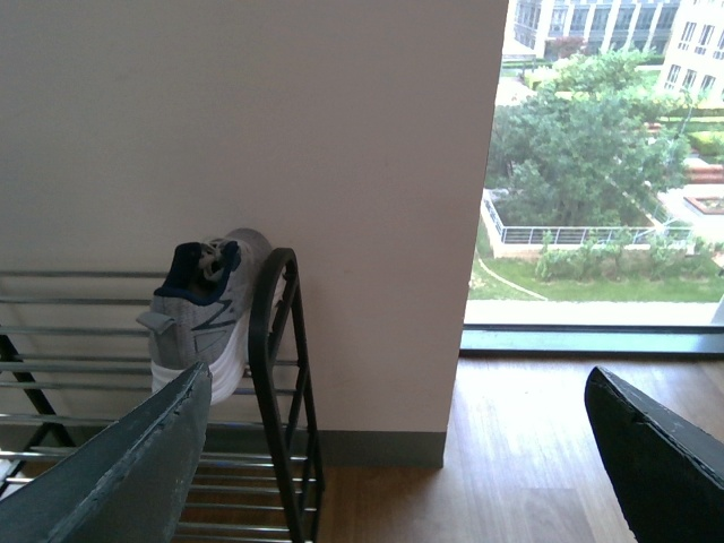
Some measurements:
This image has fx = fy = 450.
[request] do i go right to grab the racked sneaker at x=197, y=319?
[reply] No.
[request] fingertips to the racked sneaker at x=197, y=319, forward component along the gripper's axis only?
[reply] The racked sneaker at x=197, y=319: 26.4 centimetres.
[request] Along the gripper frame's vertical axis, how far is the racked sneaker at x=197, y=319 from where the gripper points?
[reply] It's 17.3 centimetres down in the gripper's frame.
